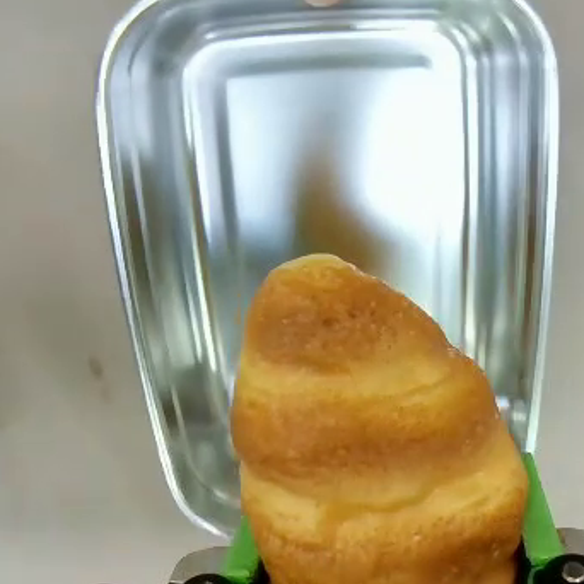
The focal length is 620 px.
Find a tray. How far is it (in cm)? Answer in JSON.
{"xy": [378, 128], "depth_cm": 21.2}
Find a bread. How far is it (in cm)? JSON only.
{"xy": [386, 485], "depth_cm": 10.2}
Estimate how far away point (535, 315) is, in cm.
18.9
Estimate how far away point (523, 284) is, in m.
0.198
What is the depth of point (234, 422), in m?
0.110
